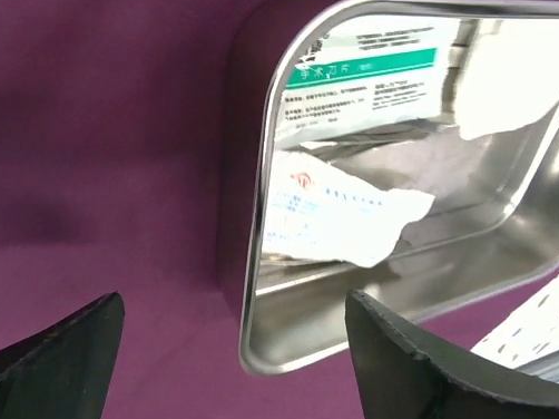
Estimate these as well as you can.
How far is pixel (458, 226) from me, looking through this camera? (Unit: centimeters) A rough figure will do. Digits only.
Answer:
28
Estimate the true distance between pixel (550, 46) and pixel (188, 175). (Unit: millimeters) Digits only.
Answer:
166
